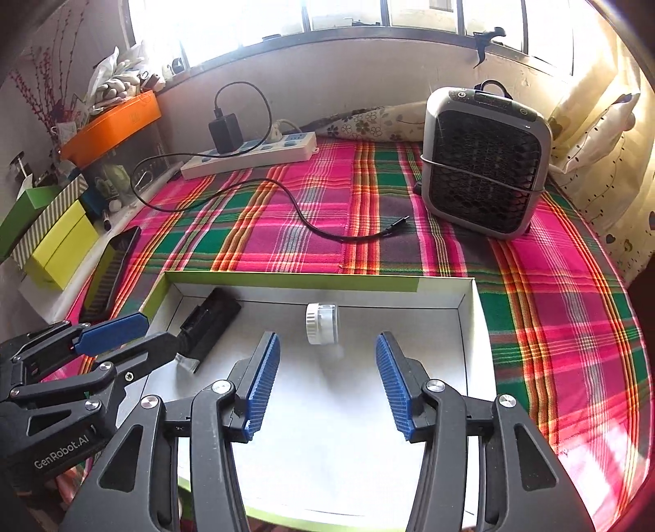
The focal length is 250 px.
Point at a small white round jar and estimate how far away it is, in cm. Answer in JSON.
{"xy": [321, 323], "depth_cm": 14.9}
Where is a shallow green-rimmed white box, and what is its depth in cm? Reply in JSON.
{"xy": [287, 280], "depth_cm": 16.9}
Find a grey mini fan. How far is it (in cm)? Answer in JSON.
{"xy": [483, 164], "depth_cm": 16.3}
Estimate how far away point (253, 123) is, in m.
0.435
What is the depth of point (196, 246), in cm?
25.4
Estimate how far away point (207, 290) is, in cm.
19.5
